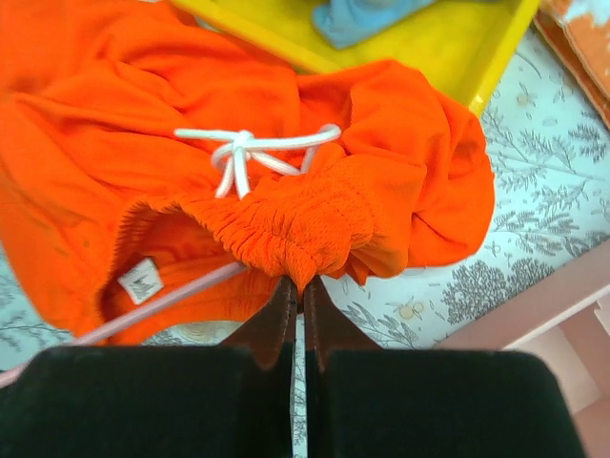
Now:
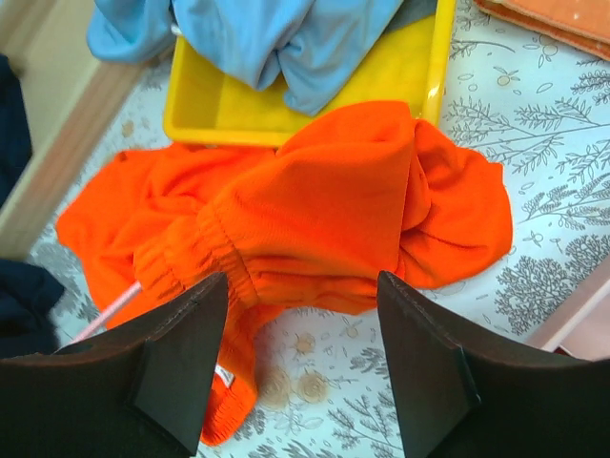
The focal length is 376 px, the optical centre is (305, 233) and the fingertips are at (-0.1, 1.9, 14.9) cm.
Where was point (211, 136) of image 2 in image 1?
[226, 19]
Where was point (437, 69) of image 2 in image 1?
[494, 75]
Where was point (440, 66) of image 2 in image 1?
[497, 73]
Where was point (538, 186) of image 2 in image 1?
[513, 205]
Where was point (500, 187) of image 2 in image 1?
[492, 196]
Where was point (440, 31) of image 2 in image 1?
[510, 39]
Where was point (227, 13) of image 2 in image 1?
out of view
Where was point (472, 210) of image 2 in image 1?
[464, 209]
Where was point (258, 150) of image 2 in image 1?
[271, 59]
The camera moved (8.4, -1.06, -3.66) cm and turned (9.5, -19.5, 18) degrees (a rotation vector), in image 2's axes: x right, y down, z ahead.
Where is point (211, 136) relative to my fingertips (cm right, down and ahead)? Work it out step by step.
Same point in image 1: (226, 19)
Lens distortion: small
With the camera's turn undone = (226, 19) rotated by (-9.5, 19.5, -18) degrees = (308, 112)
Disparity in x = 308 − 211 = 97 px
Pixels from centre = 308 − 305 = 3 px
Depth = (focal length × move right − pixels from centre × move ahead) / disparity = (376 × 8.4 − 3 × (-3.66)) / 97 = (3158.4 − (-10.98)) / 97 = 3169.38 / 97 = 32.7 cm
Right of the camera = (x − centre x) × depth / focal length = (211 − 305) × 32.7 / 376 = -8.2 cm
Down from the camera = (y − centre y) × depth / focal length = (136 − 233) × 32.7 / 376 = -8.4 cm
From the fingertips = (right, down, depth) − fingertips = (-8.2, -8.4, 32.7) − (-0.1, 1.9, 14.9) = (-8.1, -10.3, 17.8) cm
Between the fingers? no
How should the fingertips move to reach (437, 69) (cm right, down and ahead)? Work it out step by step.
Same point in image 1: (494, 75)
Lens distortion: small
With the camera's turn undone = (494, 75) rotated by (-9.5, 19.5, -18) degrees = (603, 37)
Disparity in x = 603 − 437 = 166 px
Pixels from centre = 603 − 305 = 298 px
Depth = (focal length × move right − pixels from centre × move ahead) / disparity = (376 × 8.4 − 298 × (-3.66)) / 166 = (3158.4 − (-1090.68)) / 166 = 4249.08 / 166 = 25.6 cm
Right of the camera ≈ 9.1 cm
Down from the camera ≈ -11.3 cm
From the fingertips = (right, down, depth) − fingertips = (9.1, -11.3, 25.6) − (-0.1, 1.9, 14.9) = (9.2, -13.2, 10.7) cm
Between the fingers? no
